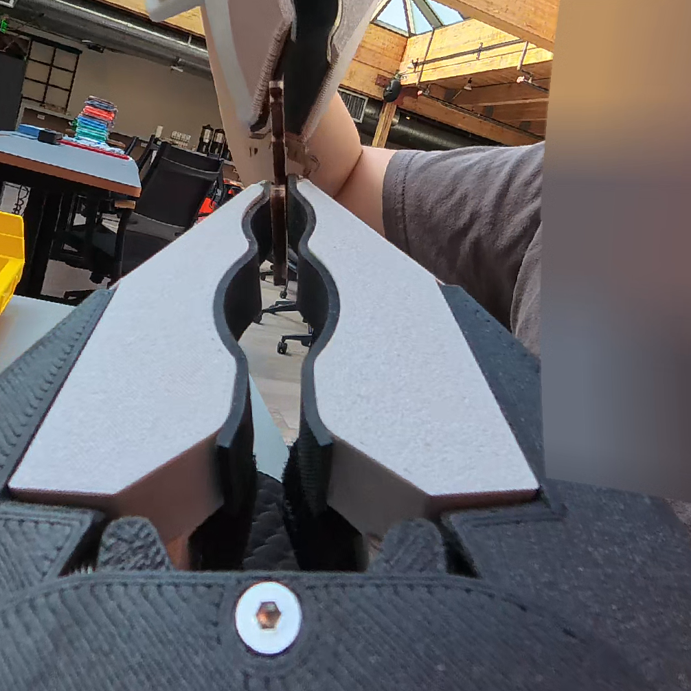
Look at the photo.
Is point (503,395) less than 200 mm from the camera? Yes.
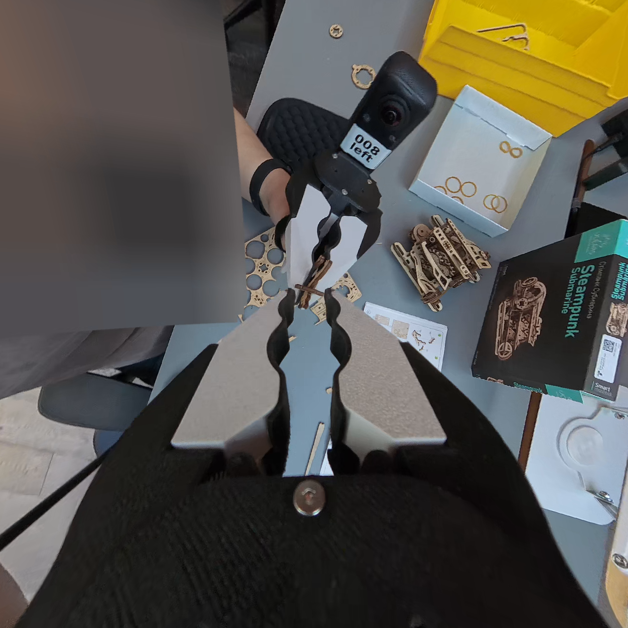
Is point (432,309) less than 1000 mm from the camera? Yes.
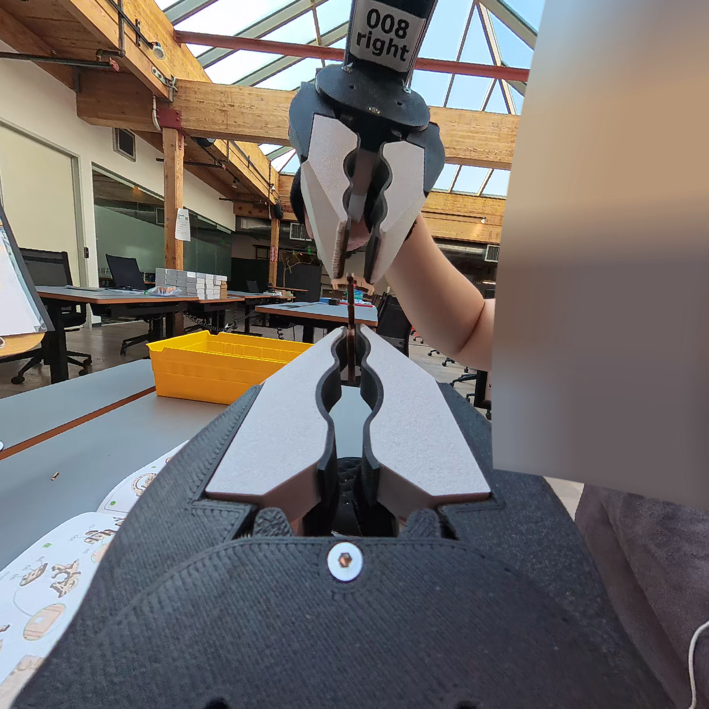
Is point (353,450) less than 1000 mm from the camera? Yes.
